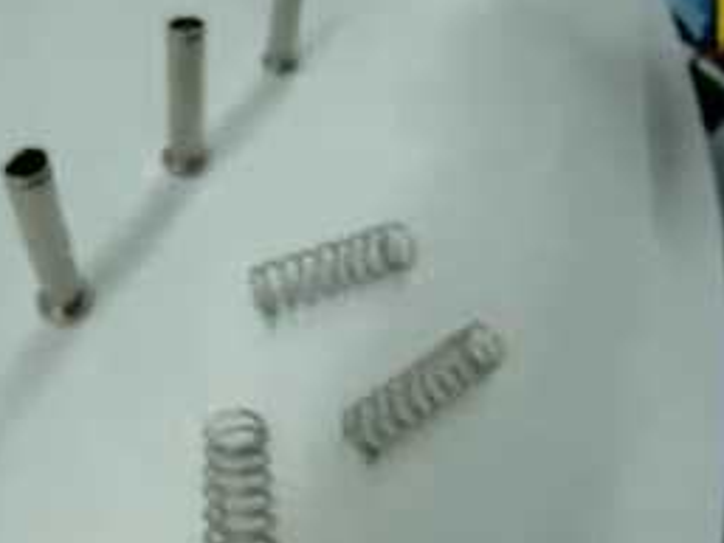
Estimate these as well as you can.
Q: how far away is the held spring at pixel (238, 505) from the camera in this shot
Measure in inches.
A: ~5.2 in.
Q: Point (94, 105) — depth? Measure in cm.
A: ~21.4 cm.
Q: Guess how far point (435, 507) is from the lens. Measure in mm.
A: ~152 mm.
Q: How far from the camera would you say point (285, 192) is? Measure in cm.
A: ~20.6 cm.
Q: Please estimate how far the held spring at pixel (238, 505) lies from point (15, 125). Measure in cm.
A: ~16.8 cm.
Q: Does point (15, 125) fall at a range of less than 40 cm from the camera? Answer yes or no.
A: Yes.
